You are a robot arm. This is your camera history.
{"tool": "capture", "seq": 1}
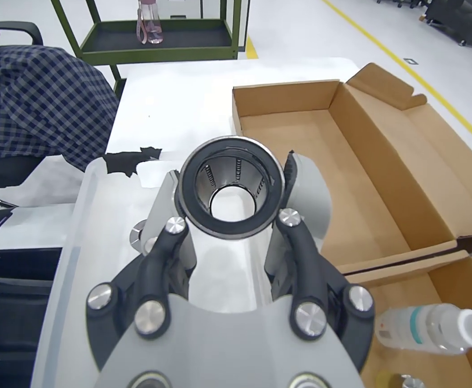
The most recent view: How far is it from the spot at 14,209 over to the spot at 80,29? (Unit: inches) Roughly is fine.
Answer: Roughly 92 inches.
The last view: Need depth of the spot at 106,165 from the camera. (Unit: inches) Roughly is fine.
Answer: Roughly 10 inches from the viewpoint.
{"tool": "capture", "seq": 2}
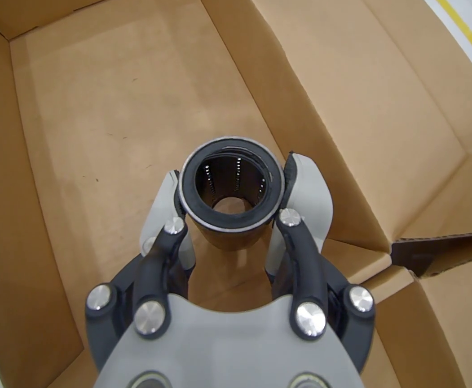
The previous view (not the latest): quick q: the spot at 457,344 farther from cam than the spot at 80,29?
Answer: no
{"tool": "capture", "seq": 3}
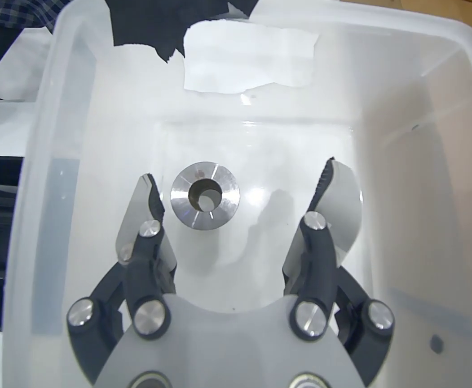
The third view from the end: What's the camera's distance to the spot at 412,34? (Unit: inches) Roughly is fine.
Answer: Depth: 89 inches.
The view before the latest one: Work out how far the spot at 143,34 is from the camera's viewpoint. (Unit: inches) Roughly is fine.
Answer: About 8 inches from the camera.
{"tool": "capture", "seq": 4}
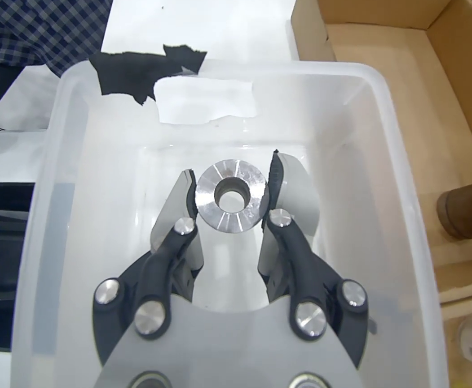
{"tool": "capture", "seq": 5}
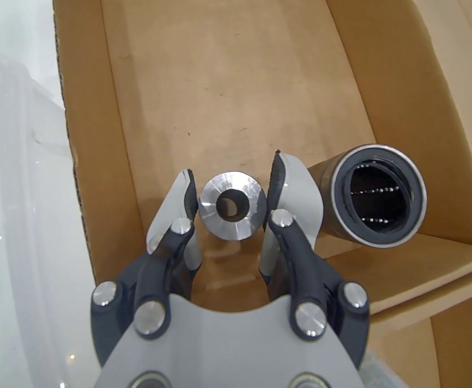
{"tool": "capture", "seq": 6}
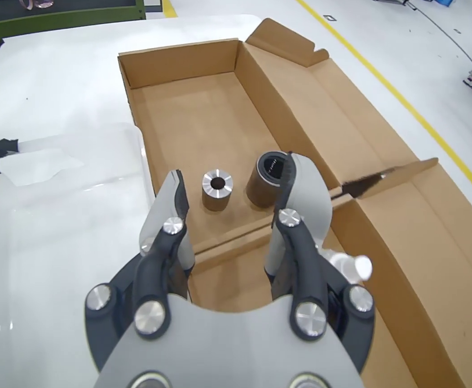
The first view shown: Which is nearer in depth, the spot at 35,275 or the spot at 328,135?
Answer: The spot at 328,135, it seems.
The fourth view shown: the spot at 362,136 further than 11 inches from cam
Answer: no
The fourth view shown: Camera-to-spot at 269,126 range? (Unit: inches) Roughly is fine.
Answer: The depth is 7 inches.
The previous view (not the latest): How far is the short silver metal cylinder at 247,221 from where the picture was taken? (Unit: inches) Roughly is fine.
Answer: The short silver metal cylinder at 247,221 sits about 4 inches away.
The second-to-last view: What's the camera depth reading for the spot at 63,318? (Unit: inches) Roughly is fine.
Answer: Estimated at 7 inches.
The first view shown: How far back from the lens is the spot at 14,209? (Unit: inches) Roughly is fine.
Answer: 23 inches or so.
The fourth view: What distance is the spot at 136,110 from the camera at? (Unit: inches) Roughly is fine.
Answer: Close to 6 inches.
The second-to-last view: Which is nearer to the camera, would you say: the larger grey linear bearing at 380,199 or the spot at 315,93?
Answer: I'd say the larger grey linear bearing at 380,199.
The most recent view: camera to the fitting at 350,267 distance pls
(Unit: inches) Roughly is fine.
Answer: 6 inches, roughly.
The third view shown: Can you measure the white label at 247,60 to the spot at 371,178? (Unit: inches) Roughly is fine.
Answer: approx 5 inches
